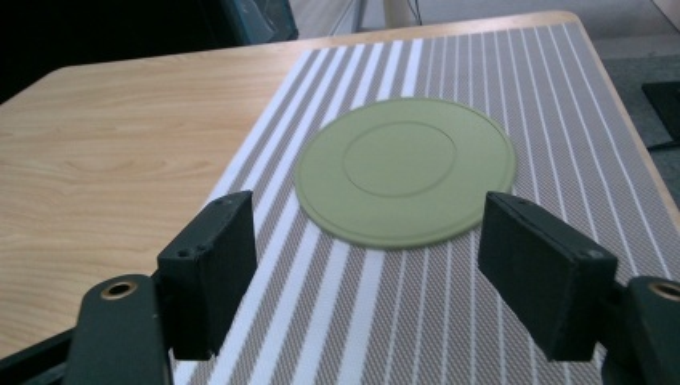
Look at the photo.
> What's the distance from my viewpoint to the green plate at column 406, row 170 in centimeters? Number only.
25.0
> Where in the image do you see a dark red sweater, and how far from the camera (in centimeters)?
not visible
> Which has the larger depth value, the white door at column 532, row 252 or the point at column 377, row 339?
not in this picture
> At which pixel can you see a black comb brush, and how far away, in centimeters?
not in this picture
